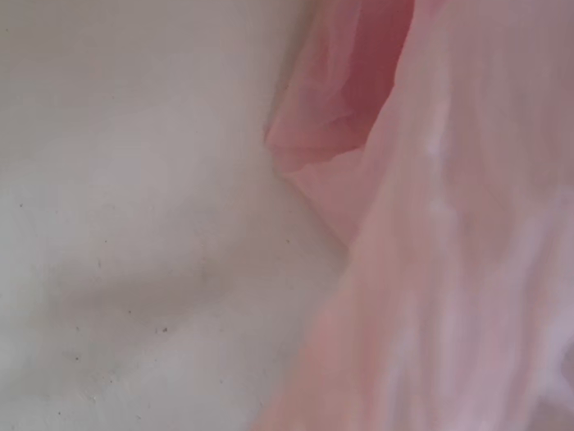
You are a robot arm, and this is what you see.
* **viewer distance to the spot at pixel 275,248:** 24.0 centimetres
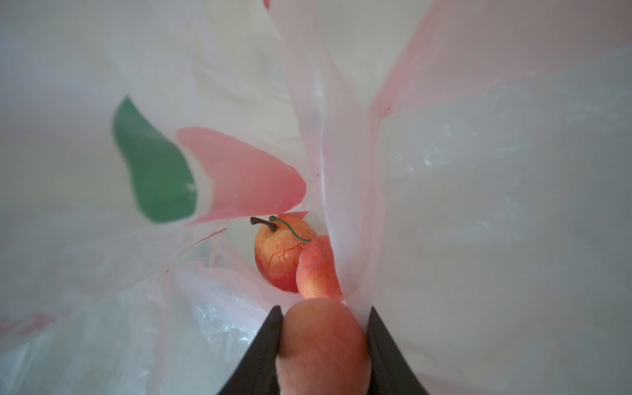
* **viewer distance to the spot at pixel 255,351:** 6.8 centimetres
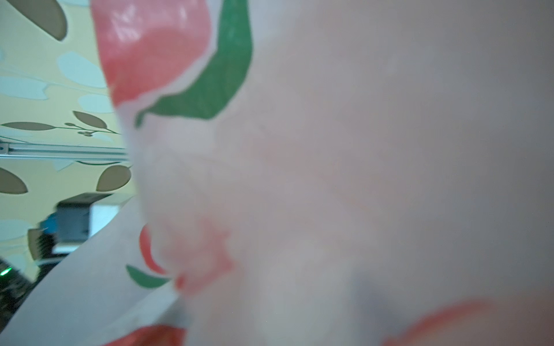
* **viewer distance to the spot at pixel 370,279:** 8.0 centimetres
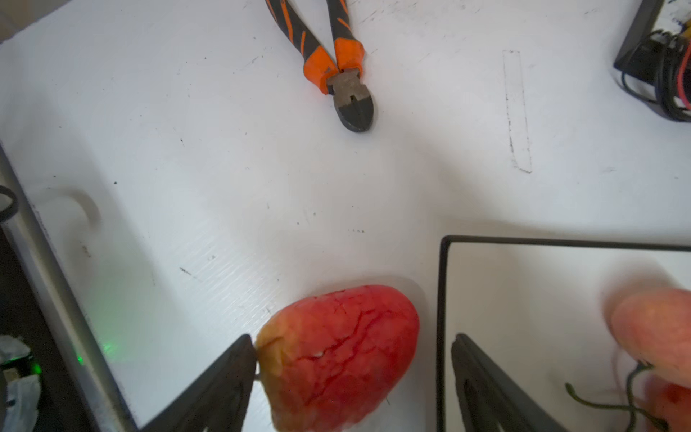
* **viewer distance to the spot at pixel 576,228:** 14.4 centimetres
